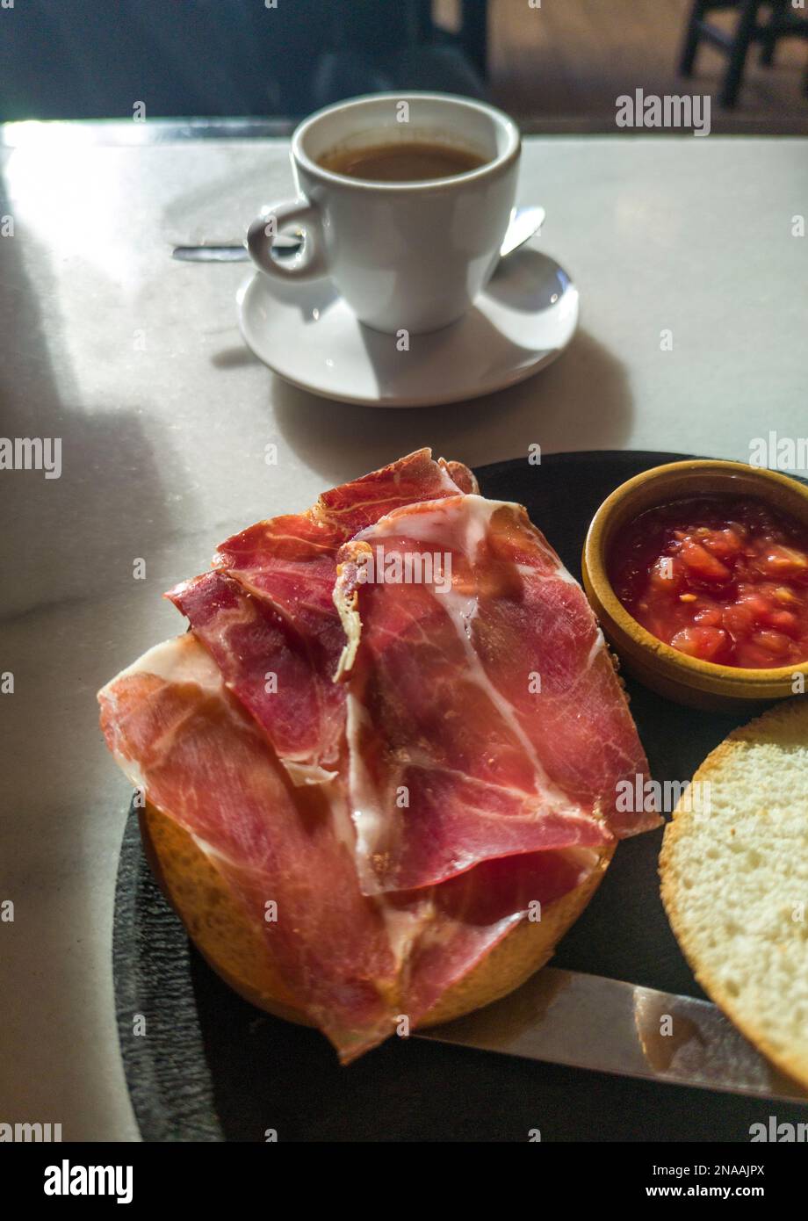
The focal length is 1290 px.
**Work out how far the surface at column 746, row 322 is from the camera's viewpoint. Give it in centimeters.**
approx. 48.8 cm

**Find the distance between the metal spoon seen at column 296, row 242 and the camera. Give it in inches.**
approx. 20.0 in

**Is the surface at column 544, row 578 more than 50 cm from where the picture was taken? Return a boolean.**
false

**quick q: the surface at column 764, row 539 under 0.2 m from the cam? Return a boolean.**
false

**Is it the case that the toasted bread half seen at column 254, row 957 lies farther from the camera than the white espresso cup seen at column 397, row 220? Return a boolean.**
false

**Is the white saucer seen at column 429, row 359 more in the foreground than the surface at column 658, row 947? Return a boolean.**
false

